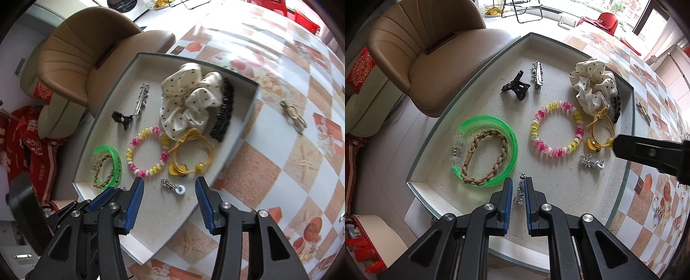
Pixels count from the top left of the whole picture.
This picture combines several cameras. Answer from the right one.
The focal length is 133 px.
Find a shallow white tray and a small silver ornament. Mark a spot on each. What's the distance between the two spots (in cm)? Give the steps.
Shallow white tray: at (436, 189), depth ≈ 13.1 cm
Small silver ornament: at (521, 191), depth ≈ 13.3 cm
Gap across the image ≈ 10.2 cm
Depth gap = 13.3 − 13.1 = 0.2 cm
Straight-line distance = √(gap across the image² + depth gap²) = √(10.2² + 0.2²) = 10.2 cm
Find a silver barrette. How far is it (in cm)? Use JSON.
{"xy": [537, 74], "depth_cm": 16.6}
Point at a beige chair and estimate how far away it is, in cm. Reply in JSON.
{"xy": [431, 53], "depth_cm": 36.9}
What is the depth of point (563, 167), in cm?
14.2
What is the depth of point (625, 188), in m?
0.140
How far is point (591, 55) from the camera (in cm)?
21.1
